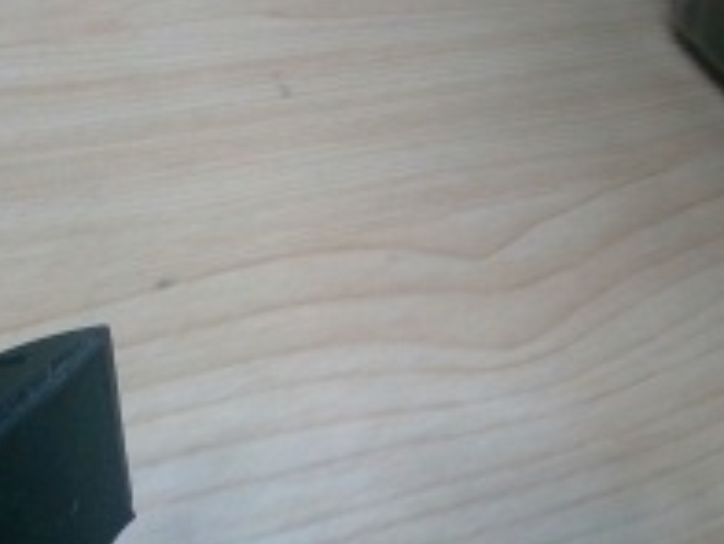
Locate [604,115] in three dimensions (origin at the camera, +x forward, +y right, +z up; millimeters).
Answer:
(208, 64, 41)

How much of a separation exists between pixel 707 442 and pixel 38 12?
21.3 cm

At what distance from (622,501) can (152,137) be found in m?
0.138

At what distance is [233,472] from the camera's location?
0.458ft

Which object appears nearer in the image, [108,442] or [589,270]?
[108,442]

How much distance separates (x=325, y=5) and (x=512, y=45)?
0.058m

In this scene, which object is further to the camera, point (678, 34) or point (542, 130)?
point (678, 34)

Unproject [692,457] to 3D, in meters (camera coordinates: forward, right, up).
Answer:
(0.138, 0.060, -0.034)

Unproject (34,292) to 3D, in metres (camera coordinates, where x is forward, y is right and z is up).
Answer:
(0.169, -0.066, -0.004)

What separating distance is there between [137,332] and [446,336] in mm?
61

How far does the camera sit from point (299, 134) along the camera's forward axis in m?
0.203

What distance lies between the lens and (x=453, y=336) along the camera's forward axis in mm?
158

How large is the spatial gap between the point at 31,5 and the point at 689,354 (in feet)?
0.673

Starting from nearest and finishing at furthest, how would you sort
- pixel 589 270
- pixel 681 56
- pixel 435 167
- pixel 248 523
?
pixel 248 523, pixel 589 270, pixel 435 167, pixel 681 56

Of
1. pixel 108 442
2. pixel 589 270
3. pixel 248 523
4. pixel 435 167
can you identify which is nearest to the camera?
pixel 108 442

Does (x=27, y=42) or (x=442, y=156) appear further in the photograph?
(x=27, y=42)

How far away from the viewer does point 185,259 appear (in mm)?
174

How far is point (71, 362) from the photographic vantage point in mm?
83

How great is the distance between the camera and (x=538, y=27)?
0.781ft

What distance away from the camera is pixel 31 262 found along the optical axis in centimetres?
17.4

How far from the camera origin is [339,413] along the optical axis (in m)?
0.147

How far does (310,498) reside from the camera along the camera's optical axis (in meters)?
0.136

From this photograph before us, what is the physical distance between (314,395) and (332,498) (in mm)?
22
